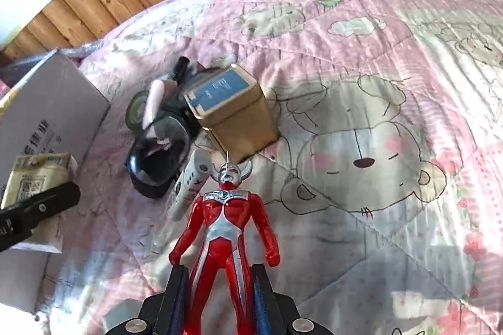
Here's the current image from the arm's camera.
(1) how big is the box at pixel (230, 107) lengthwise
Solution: About 6.5 cm.
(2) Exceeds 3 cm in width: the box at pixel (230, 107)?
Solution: Yep.
